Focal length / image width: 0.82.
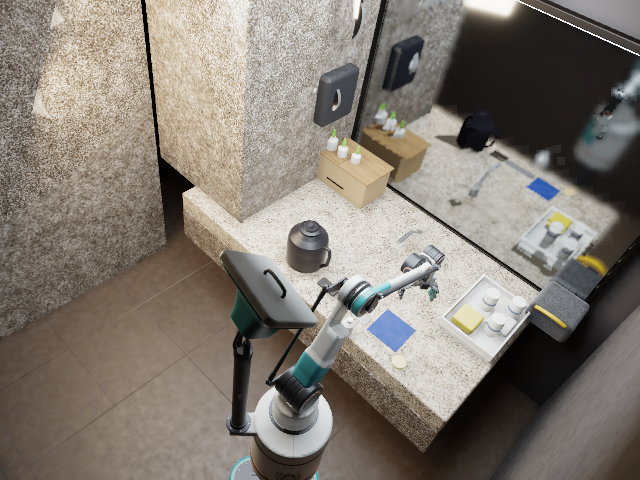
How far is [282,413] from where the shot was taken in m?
1.837

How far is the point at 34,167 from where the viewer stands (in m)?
2.701

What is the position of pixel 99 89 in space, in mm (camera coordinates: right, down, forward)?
(-1134, -774, 2714)

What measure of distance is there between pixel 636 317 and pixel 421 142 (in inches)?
55.23

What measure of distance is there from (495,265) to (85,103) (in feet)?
7.835

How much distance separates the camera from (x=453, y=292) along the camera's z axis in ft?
9.345

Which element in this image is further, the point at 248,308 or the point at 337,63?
the point at 337,63

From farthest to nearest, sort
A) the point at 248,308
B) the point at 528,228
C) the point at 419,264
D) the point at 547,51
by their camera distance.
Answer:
the point at 528,228 → the point at 547,51 → the point at 419,264 → the point at 248,308

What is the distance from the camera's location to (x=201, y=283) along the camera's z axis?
12.201 ft

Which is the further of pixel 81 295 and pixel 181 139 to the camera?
pixel 81 295

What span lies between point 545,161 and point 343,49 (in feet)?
3.810

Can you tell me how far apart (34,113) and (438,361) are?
227.5 centimetres

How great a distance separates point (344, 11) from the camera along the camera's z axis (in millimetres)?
2470

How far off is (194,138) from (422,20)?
1344 millimetres

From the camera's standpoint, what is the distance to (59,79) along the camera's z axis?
8.276 feet

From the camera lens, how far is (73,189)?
296.4 centimetres

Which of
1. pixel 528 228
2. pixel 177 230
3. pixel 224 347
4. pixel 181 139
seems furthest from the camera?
pixel 177 230

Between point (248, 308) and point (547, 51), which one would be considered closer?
point (248, 308)

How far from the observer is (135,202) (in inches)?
133.39

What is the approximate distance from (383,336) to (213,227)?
3.774 feet

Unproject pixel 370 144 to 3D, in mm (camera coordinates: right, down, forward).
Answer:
(318, -601, 3319)

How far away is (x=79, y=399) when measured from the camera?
303.9cm

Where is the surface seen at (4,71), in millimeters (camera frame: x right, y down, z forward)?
(-1383, -739, 2314)
